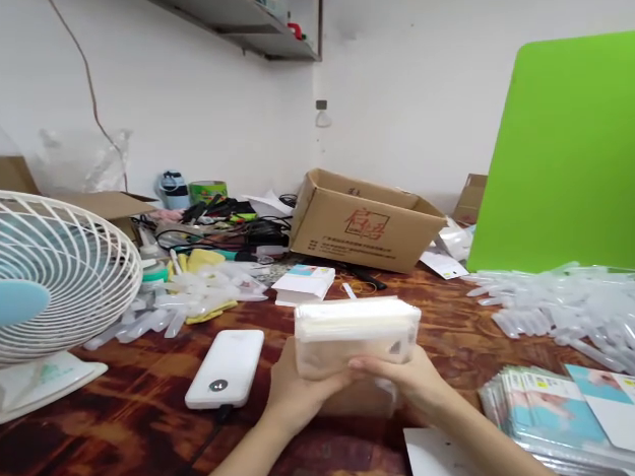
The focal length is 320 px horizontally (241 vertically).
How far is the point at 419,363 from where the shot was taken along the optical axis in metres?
0.325

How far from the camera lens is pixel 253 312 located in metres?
0.600

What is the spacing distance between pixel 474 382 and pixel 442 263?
413 millimetres

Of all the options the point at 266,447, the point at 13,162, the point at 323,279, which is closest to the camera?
the point at 266,447

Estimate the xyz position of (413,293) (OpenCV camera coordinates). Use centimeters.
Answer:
(20.8, 16.0, 66.8)

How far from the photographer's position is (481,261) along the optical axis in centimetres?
74.9

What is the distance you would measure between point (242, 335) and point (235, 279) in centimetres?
20.6

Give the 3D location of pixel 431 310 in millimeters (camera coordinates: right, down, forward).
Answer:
(219, 186, 588)

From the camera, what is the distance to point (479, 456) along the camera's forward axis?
0.829ft

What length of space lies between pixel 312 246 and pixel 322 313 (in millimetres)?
410

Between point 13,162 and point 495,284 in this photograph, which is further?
point 13,162

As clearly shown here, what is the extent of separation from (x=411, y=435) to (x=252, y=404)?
0.626 ft

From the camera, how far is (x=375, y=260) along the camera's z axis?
0.735 m

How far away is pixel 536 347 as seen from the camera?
0.482 metres

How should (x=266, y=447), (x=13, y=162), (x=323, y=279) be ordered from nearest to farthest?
(x=266, y=447) → (x=323, y=279) → (x=13, y=162)

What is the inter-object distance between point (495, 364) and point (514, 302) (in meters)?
0.221

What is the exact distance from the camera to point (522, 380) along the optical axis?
0.359 m

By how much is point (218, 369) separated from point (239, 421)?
3.26 inches

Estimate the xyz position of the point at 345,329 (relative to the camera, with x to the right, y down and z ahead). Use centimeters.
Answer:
(2.7, 11.8, 30.0)

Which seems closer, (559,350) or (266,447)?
(266,447)

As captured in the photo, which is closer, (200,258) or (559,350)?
(559,350)

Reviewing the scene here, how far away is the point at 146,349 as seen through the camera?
49.0 cm

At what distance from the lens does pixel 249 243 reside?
0.874 meters
